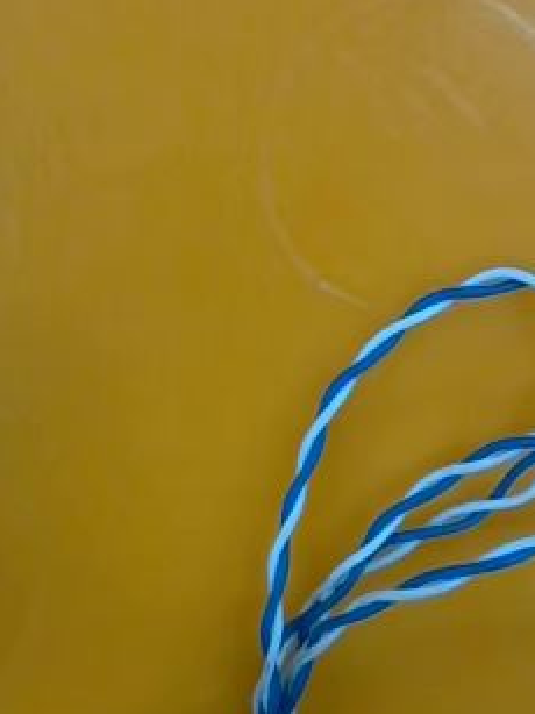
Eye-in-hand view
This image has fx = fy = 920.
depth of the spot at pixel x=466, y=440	10 cm
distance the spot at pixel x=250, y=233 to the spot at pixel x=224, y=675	5 cm
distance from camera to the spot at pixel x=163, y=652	11 cm
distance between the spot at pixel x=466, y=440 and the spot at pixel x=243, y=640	4 cm
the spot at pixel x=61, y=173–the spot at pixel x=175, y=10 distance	2 cm
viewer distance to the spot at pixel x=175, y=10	9 cm
